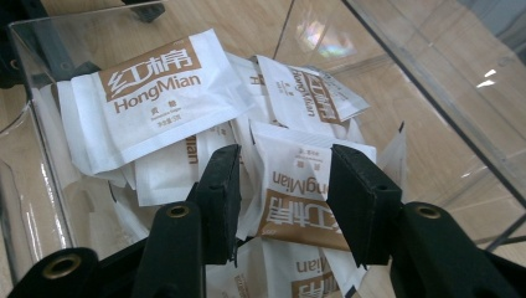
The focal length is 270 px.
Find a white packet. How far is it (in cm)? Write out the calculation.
Location: (151, 101)
Edge pixels: (82, 127), (234, 72)
Apparent size = sqrt((234 - 82)^2 + (127 - 72)^2) = 162 px
Physical size: about 6.7 cm
Distance from the camera = focal length * physical size / apparent size = 270 * 6.7 / 162 = 11.2 cm
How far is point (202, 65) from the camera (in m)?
0.12
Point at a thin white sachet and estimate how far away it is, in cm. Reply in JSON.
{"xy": [289, 216], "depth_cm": 10.6}
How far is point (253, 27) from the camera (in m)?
0.27
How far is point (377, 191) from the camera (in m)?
0.07
